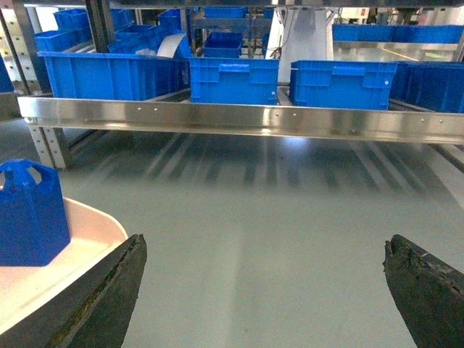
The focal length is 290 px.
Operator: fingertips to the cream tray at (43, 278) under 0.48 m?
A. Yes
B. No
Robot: A
